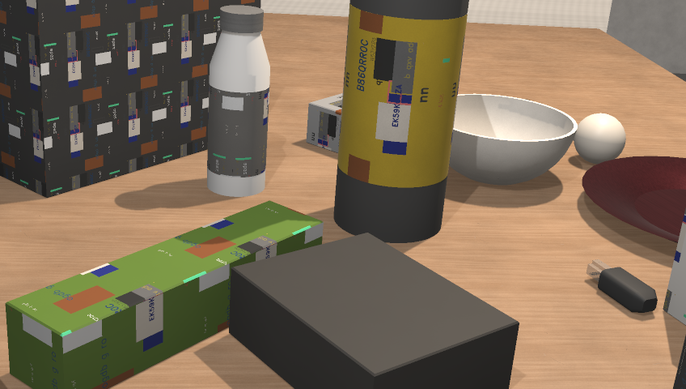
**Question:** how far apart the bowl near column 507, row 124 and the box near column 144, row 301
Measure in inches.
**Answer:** 17.2

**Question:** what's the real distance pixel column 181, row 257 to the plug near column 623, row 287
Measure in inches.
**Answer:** 10.4

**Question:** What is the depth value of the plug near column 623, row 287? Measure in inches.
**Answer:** 22.7

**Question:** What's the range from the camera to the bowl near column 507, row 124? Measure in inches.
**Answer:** 32.1

